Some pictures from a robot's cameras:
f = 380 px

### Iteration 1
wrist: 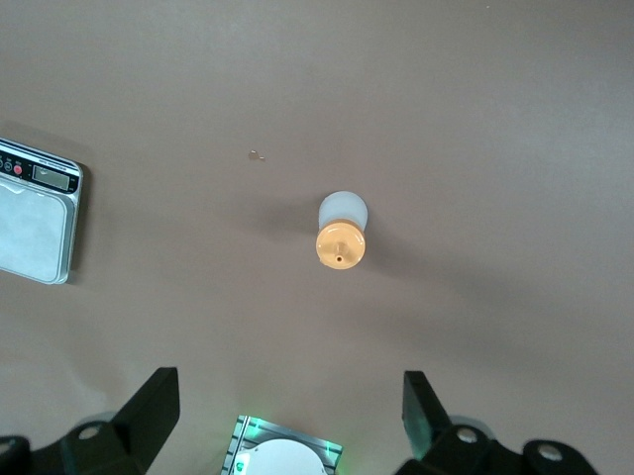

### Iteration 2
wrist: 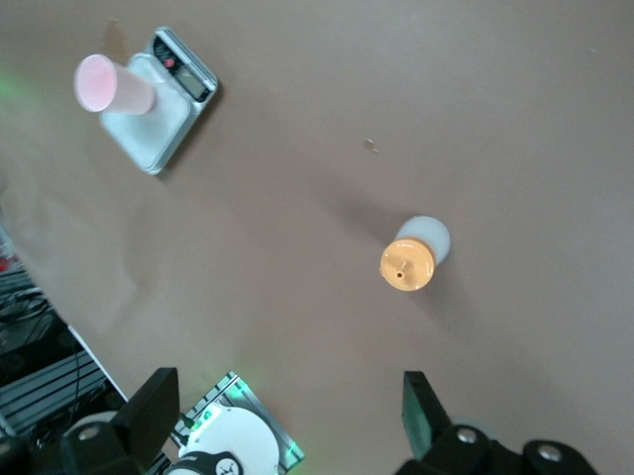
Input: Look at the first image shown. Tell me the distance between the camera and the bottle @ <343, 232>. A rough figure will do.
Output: Around 41 cm.

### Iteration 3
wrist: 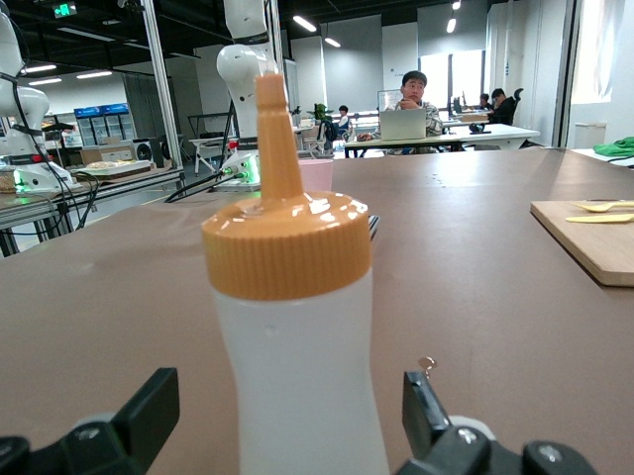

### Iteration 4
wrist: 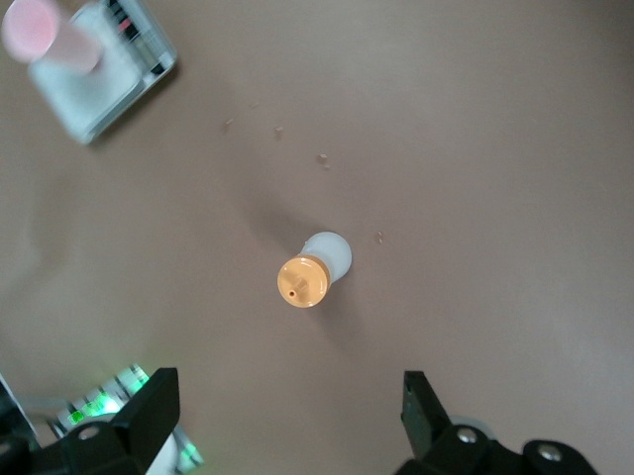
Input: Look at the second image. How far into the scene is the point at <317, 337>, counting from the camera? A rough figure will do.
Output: Roughly 61 cm.
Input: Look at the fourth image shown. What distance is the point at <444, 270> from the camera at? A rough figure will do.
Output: The point at <444, 270> sits about 52 cm away.
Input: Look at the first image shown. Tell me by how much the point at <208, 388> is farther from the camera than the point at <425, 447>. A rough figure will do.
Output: That's about 55 cm.
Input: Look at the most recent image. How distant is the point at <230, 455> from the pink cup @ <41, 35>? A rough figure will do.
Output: The distance is about 65 cm.
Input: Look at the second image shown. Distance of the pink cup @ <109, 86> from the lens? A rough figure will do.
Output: The pink cup @ <109, 86> sits about 53 cm away.
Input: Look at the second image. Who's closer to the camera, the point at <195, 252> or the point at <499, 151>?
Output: Looks like the point at <499, 151>.
